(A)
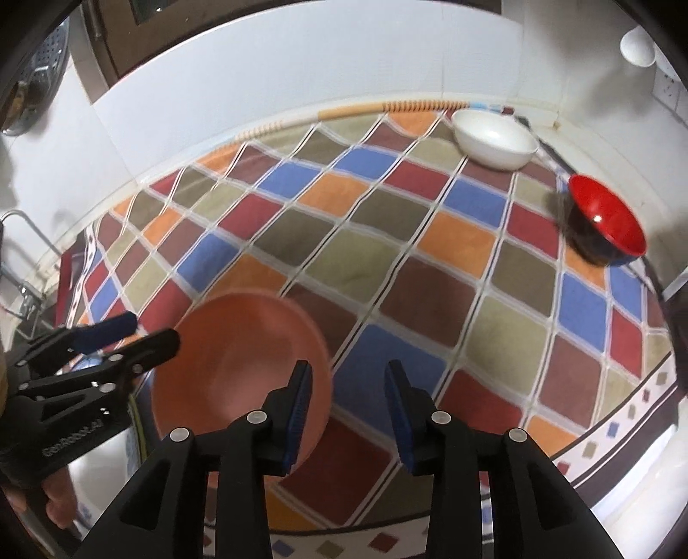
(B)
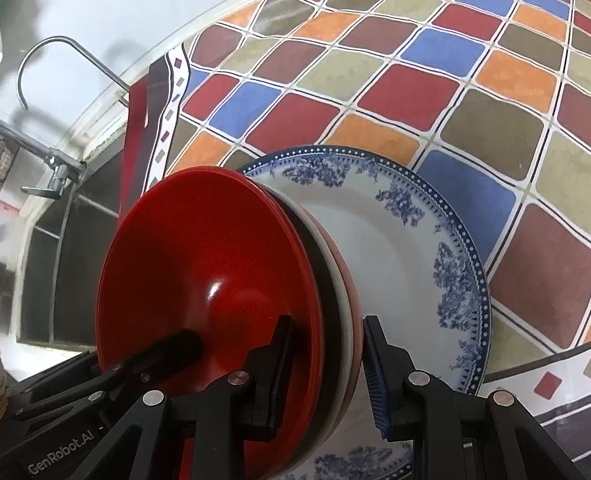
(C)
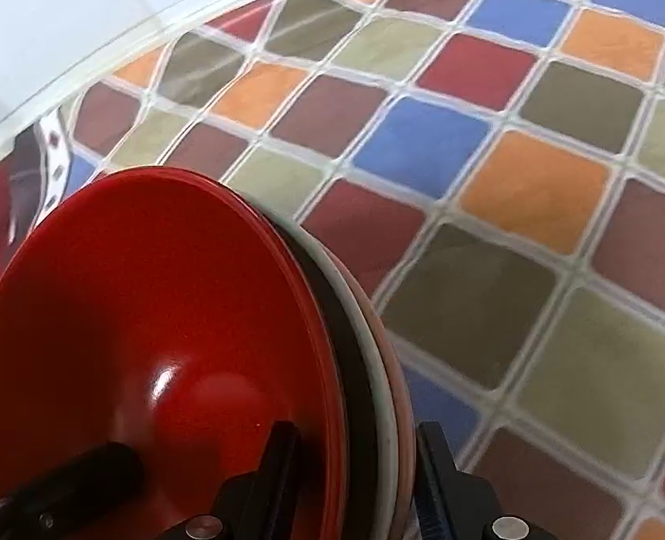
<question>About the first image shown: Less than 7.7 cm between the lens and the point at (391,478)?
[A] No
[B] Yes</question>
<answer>A</answer>
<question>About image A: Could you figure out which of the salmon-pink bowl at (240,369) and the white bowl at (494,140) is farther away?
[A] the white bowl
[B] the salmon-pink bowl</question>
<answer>A</answer>
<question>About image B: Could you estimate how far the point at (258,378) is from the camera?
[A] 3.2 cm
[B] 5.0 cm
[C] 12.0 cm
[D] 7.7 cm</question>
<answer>D</answer>
